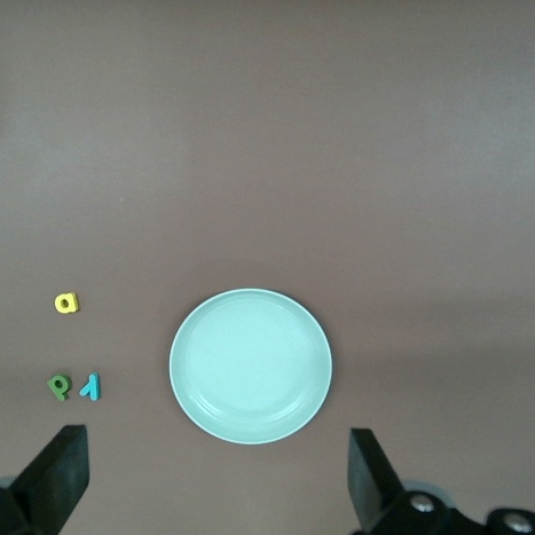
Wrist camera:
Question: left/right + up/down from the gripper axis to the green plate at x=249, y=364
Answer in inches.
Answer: 0.5 in to the right, then 3.8 in down.

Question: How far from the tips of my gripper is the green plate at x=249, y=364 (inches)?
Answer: About 15.7 in.

